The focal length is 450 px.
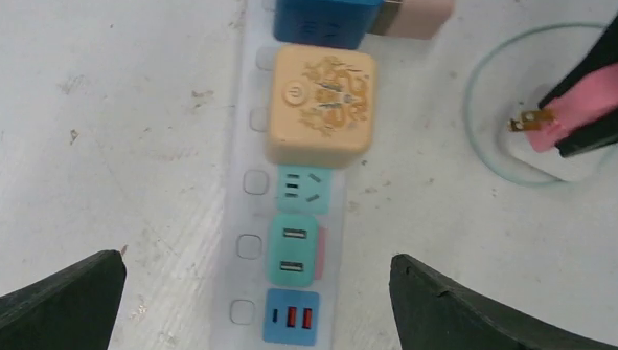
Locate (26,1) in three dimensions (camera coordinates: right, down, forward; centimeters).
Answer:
(-21.2, -13.0, 33.0)

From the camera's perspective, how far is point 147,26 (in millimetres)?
335

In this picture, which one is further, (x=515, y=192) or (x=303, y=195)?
(x=515, y=192)

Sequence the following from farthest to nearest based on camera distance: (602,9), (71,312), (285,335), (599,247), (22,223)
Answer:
(602,9) > (599,247) > (22,223) > (285,335) > (71,312)

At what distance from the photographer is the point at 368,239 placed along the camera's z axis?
1.069 ft

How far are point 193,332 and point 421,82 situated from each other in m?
0.24

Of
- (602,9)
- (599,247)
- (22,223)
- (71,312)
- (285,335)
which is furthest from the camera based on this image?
(602,9)

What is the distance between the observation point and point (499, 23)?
359 millimetres

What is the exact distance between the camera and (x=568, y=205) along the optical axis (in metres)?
0.34

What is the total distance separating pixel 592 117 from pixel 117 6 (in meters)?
0.31

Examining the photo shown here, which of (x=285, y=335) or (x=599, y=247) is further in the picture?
(x=599, y=247)

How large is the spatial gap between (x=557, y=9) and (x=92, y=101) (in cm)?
35.4

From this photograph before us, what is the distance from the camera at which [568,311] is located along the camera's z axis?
331 millimetres

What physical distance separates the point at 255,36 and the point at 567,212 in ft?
0.84

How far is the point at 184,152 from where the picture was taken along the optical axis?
323mm

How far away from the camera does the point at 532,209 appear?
34.0 cm

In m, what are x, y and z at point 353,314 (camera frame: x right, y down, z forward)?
(0.031, 0.099, 0.317)

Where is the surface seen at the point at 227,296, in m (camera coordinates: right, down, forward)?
(-0.052, 0.077, 0.281)

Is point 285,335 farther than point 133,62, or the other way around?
point 133,62

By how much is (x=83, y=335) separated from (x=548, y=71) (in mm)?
361

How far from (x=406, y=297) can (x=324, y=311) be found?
0.551 feet

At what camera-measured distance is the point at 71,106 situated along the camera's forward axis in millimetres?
321

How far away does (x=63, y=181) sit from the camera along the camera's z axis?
12.28 inches
